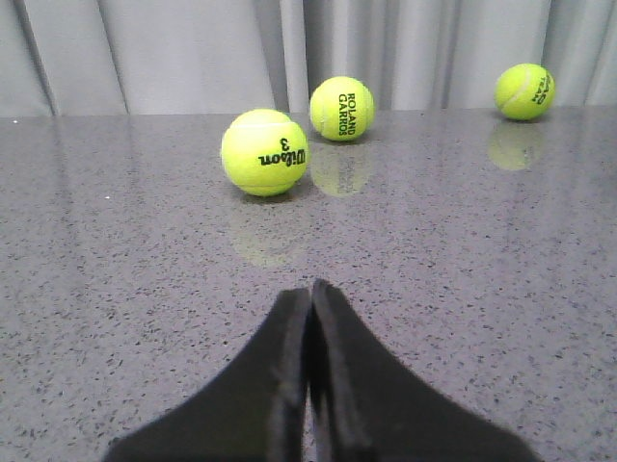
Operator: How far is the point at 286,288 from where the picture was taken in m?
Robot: 0.266
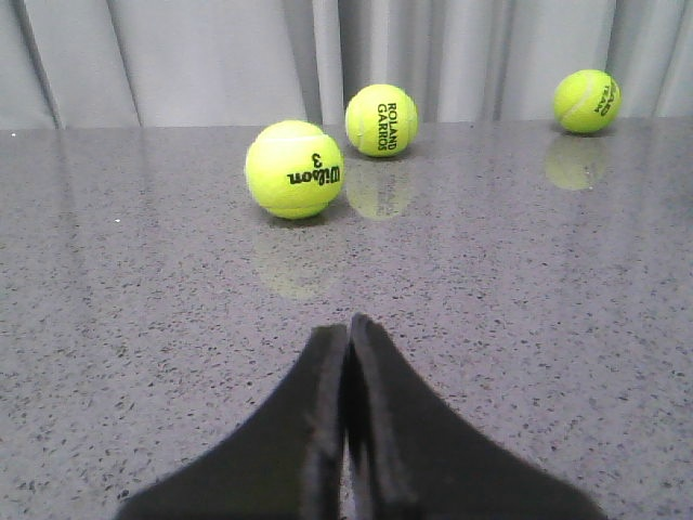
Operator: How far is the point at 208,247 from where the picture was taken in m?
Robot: 0.347
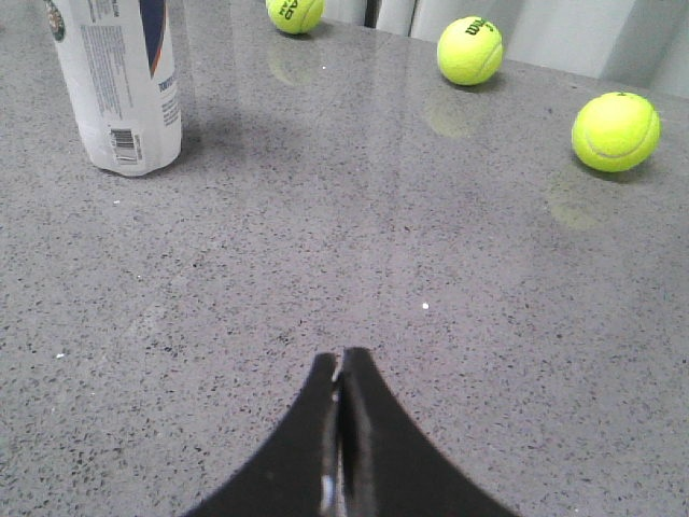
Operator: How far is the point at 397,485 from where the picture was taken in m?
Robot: 0.067
